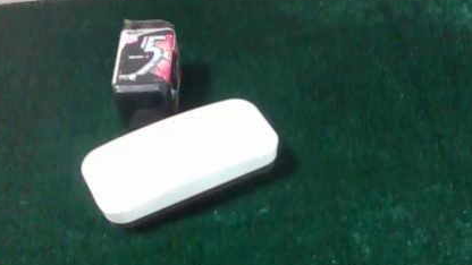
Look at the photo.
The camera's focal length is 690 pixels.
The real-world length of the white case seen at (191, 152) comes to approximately 130mm.
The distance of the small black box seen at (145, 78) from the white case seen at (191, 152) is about 76mm.
